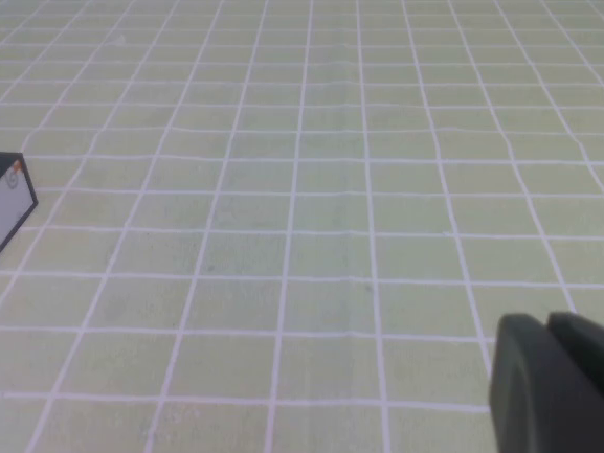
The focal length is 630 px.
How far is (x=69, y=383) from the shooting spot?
282 millimetres

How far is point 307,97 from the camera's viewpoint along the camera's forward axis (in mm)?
492

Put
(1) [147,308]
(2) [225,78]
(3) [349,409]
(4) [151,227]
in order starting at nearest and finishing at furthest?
(3) [349,409] → (1) [147,308] → (4) [151,227] → (2) [225,78]

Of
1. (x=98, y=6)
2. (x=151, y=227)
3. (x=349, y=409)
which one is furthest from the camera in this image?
(x=98, y=6)

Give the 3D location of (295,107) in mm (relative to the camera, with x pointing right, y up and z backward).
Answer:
(-5, 90, -480)

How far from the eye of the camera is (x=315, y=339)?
298mm

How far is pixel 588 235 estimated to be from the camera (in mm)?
355

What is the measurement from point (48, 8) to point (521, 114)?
0.486 metres

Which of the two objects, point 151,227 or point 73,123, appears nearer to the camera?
point 151,227

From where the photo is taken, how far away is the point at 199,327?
1.005ft

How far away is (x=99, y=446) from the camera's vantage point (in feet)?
0.845

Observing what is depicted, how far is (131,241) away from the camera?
0.359 meters

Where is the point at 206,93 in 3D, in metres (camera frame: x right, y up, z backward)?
(-0.074, 0.104, -0.501)

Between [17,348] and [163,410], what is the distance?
0.271 ft

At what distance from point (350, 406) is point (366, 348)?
0.108 feet

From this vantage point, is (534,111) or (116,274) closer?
(116,274)

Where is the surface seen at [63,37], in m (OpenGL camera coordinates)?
(-0.221, 0.176, -0.601)

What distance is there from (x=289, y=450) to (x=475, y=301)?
4.82 inches

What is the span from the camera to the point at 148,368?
28.8cm

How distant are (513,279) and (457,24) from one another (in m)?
0.348

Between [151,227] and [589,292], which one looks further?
[151,227]

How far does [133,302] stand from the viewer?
0.321 meters

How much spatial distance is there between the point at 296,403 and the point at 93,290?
0.418 ft
